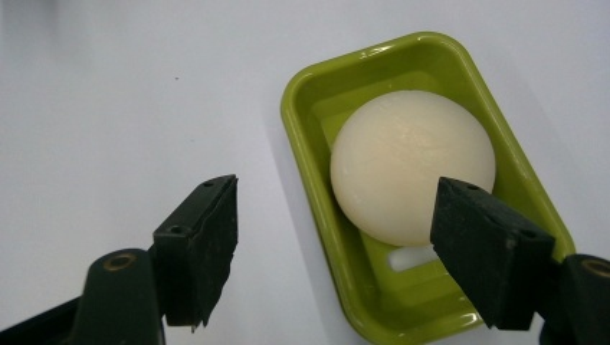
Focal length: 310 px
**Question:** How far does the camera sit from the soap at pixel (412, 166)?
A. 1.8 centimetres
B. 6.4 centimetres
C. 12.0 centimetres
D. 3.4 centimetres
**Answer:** C

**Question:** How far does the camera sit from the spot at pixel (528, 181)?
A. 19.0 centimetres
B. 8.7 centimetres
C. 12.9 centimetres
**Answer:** C

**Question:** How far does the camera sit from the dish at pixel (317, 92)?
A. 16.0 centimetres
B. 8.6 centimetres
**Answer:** A

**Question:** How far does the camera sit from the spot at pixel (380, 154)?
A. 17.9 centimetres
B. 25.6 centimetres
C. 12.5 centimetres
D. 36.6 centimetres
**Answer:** C

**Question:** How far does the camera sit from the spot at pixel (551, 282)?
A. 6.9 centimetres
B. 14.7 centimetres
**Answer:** A

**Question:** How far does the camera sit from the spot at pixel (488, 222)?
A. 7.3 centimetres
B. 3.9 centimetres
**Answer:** A

